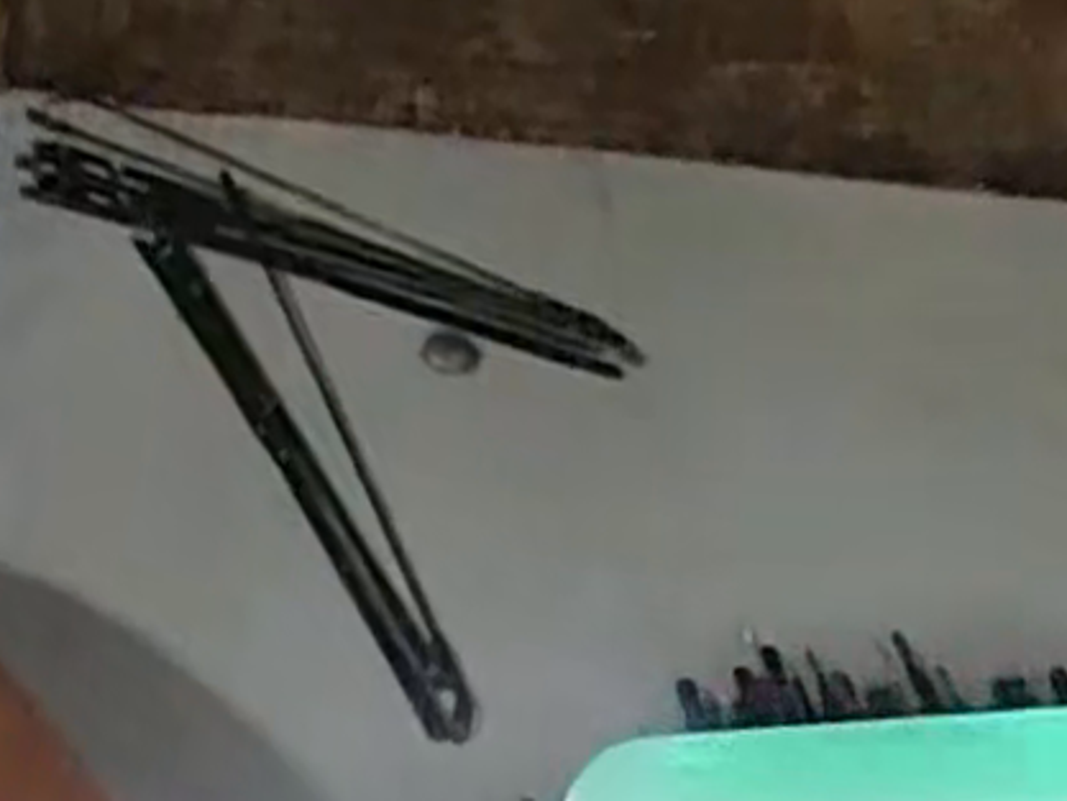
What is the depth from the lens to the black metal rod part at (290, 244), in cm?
55.1
